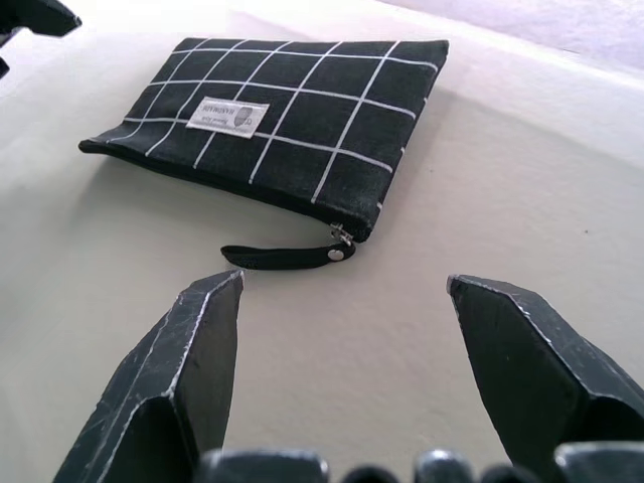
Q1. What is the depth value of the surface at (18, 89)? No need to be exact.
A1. 383 mm

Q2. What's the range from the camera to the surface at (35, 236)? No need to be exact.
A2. 268 mm

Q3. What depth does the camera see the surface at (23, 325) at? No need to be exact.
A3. 231 mm

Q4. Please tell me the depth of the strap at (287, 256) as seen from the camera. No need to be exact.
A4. 194 mm

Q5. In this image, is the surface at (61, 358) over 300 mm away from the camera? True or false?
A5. false

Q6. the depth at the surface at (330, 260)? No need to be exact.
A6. 189 mm

